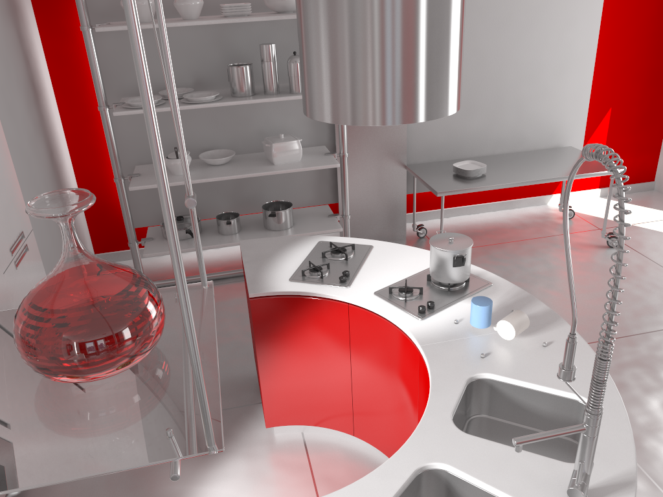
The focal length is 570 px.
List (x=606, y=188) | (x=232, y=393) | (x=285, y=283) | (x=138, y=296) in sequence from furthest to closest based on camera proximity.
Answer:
(x=606, y=188), (x=232, y=393), (x=285, y=283), (x=138, y=296)

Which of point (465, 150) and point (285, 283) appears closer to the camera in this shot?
point (285, 283)

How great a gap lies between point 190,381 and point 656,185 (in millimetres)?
6214

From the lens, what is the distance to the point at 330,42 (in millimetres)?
2025

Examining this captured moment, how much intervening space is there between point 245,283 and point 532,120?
128 inches

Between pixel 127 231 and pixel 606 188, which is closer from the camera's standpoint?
pixel 127 231

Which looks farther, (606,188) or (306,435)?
(606,188)

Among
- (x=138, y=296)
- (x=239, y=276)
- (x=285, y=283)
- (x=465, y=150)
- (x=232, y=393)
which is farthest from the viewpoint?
(x=465, y=150)

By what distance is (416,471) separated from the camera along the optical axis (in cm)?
162

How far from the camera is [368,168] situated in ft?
15.6

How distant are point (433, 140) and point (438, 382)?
3247 mm

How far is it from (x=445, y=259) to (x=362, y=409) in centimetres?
84

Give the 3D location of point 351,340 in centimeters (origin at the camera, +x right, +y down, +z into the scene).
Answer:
(9, 42, 259)

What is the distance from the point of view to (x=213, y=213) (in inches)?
185

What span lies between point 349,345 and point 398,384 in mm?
295

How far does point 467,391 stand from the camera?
78.4 inches

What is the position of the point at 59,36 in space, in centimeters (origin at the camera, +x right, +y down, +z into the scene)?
(-200, -156, 422)

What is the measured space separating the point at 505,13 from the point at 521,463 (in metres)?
3.92

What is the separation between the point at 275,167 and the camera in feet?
13.6

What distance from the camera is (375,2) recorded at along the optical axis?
6.28 ft

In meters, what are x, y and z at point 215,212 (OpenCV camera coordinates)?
(-0.95, -0.29, 4.71)

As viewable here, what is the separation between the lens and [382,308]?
2.42 metres

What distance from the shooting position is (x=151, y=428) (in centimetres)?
75
